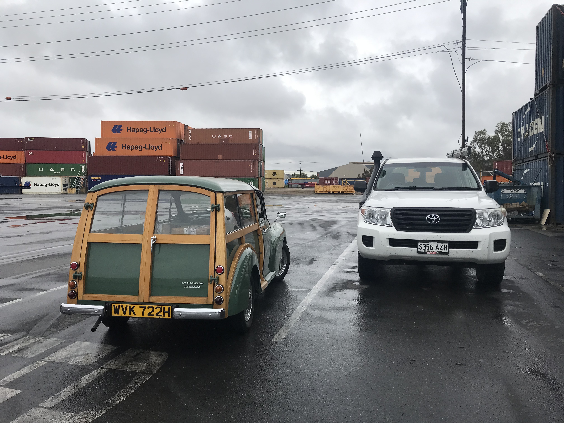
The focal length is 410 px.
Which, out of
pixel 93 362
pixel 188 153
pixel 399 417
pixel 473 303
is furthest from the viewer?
pixel 188 153

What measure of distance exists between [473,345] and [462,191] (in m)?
3.16

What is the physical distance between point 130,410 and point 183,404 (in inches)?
13.8

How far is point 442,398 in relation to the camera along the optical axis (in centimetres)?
300

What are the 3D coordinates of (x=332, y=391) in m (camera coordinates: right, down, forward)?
(0.38, 1.36, 3.12)

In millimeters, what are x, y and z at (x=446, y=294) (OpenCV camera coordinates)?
(2314, 1171, 5824)

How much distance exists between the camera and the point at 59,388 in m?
3.18

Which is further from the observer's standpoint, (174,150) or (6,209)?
(174,150)

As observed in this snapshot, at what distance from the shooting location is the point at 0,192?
56.3 meters

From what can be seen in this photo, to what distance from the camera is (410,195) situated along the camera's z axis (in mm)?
6285

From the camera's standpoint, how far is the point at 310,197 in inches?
1996

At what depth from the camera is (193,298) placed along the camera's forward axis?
371 cm

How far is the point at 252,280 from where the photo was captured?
4.50 m

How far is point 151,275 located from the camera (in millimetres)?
3754

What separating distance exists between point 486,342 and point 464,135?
25150 mm

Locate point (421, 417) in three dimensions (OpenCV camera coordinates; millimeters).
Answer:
(929, 1370, 2760)

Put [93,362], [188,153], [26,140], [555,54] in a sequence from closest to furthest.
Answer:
[93,362] → [555,54] → [188,153] → [26,140]

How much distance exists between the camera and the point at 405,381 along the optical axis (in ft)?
10.7

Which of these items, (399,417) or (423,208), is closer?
(399,417)

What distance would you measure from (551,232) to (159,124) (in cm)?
4357

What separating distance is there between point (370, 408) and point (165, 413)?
1410 millimetres

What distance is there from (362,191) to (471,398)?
501 cm
